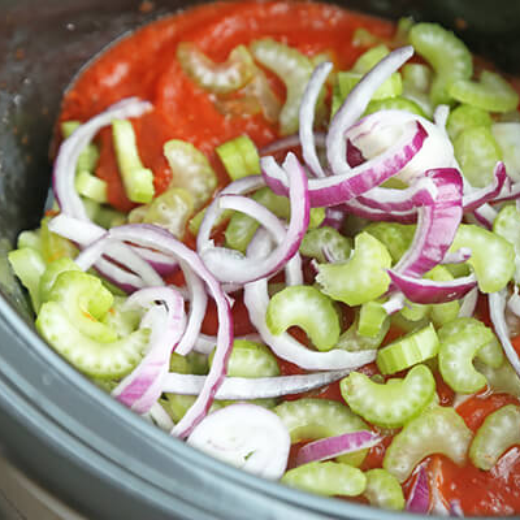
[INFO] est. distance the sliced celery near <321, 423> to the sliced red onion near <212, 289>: 4.9 centimetres
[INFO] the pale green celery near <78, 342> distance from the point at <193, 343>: 3.7 centimetres
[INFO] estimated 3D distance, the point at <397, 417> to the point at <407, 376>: 1.3 centimetres
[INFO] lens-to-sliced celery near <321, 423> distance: 34.7 centimetres
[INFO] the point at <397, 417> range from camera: 34.3 centimetres
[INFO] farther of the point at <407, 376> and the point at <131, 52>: the point at <131, 52>
